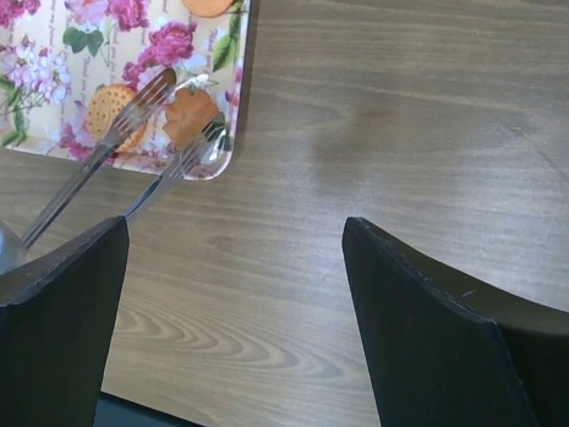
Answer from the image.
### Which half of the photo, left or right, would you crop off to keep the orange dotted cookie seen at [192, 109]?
right

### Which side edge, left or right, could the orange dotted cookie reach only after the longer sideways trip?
right

